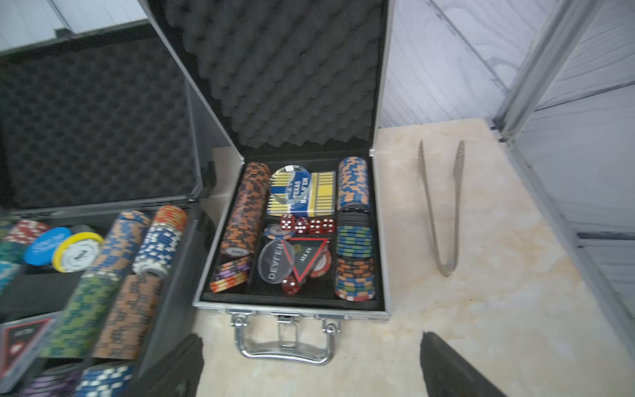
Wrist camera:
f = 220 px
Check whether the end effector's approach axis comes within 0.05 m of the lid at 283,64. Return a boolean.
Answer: False
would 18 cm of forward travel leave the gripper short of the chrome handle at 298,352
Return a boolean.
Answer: False
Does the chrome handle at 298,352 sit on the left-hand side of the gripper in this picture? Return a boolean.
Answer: True
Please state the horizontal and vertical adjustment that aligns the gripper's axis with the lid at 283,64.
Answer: Left: 36 mm / up: 109 mm
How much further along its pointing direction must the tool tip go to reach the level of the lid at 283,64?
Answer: 217 mm
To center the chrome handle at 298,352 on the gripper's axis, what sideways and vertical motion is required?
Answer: Left: 17 mm / down: 132 mm
